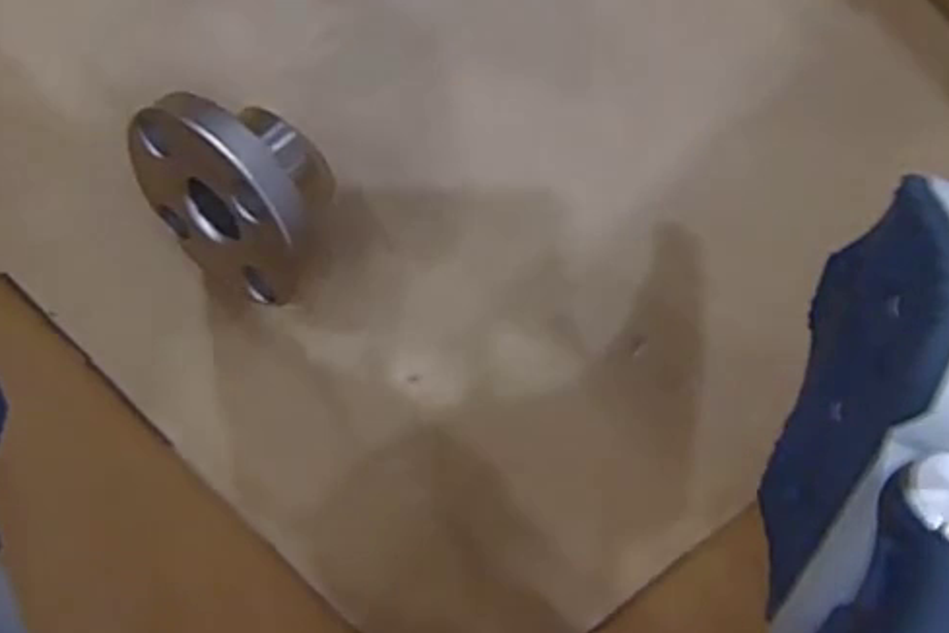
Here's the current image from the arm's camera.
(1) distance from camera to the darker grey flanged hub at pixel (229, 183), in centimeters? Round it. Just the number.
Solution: 20
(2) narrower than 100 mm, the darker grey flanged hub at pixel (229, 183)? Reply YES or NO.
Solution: YES
